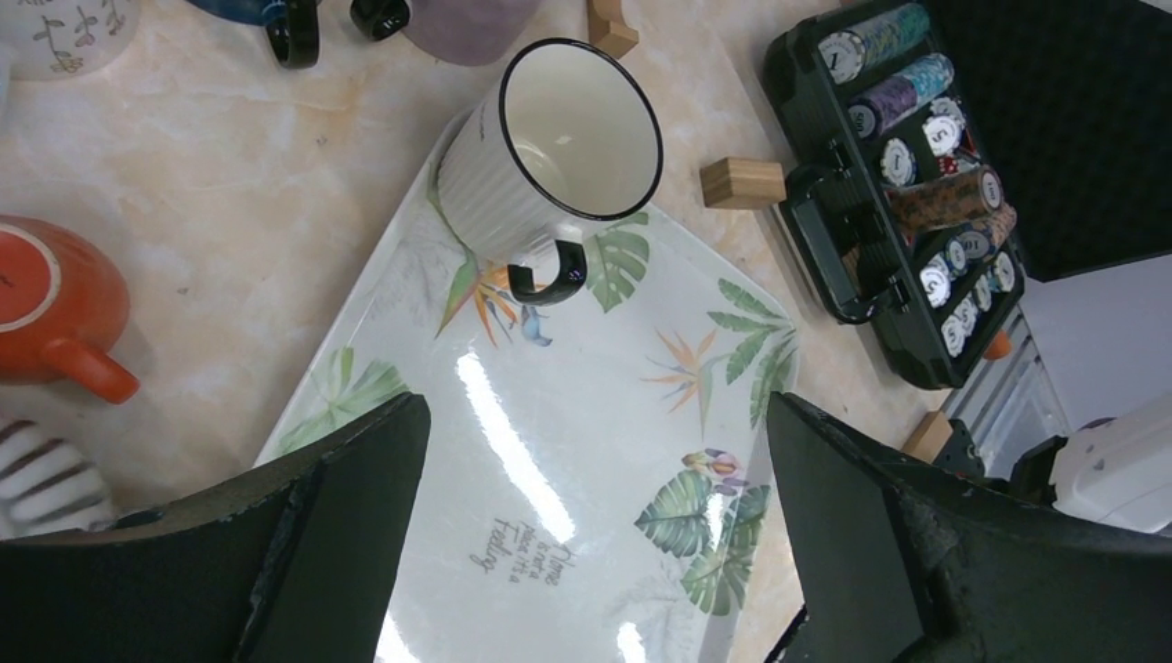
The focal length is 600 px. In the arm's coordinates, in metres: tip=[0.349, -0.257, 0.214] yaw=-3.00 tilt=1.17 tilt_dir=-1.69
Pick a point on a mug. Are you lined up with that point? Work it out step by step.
Mug: at (550, 166)
Where the gripper would land if lowered vertically: (403, 438)
Gap right in the picture ≈ 0.072 m
Gap up in the picture ≈ 0.164 m
Picture right, in the arm's axes = (cos(yaw), sin(yaw)) = (cos(-3.00), sin(-3.00)) = (-0.990, -0.141)
Picture up, in the arm's axes = (-sin(yaw), cos(yaw)) = (0.141, -0.990)
Move = gap right × picture right + gap up × picture up = 0.072 × (-0.990, -0.141) + 0.164 × (0.141, -0.990) = (-0.048, -0.173) m
Target = tip + move = (0.349, -0.257) + (-0.048, -0.173) = (0.301, -0.430) m
Length of the move = √((-0.048)² + (-0.173)²) = 0.180 m
Lined up (within 0.02 m)? 0.180 ≥ 0.02, so no
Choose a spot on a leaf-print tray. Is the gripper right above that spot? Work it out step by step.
Leaf-print tray: at (592, 500)
Where the gripper would land if lowered vertically: (403, 438)
Gap right in the picture ≈ 0.114 m
Gap up in the picture ≈ -0.034 m
Picture right, in the arm's axes = (cos(yaw), sin(yaw)) = (cos(-3.00), sin(-3.00)) = (-0.990, -0.141)
Picture up, in the arm's axes = (-sin(yaw), cos(yaw)) = (0.141, -0.990)
Move = gap right × picture right + gap up × picture up = 0.114 × (-0.990, -0.141) + (-0.034) × (0.141, -0.990) = (-0.118, 0.018) m
Target = tip + move = (0.349, -0.257) + (-0.118, 0.018) = (0.231, -0.239) m
Length of the move = √((-0.118)² + 0.018²) = 0.119 m
Lined up (within 0.02 m)? 0.119 ≥ 0.02, so no
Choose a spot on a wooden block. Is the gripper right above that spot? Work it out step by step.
Wooden block: at (742, 183)
Where the gripper would land if lowered vertically: (403, 438)
Gap right in the picture ≈ 0.222 m
Gap up in the picture ≈ 0.189 m
Picture right, in the arm's axes = (cos(yaw), sin(yaw)) = (cos(-3.00), sin(-3.00)) = (-0.990, -0.141)
Picture up, in the arm's axes = (-sin(yaw), cos(yaw)) = (0.141, -0.990)
Move = gap right × picture right + gap up × picture up = 0.222 × (-0.990, -0.141) + 0.189 × (0.141, -0.990) = (-0.193, -0.218) m
Target = tip + move = (0.349, -0.257) + (-0.193, -0.218) = (0.156, -0.475) m
Length of the move = √((-0.193)² + (-0.218)²) = 0.291 m
Lined up (within 0.02 m)? 0.291 ≥ 0.02, so no
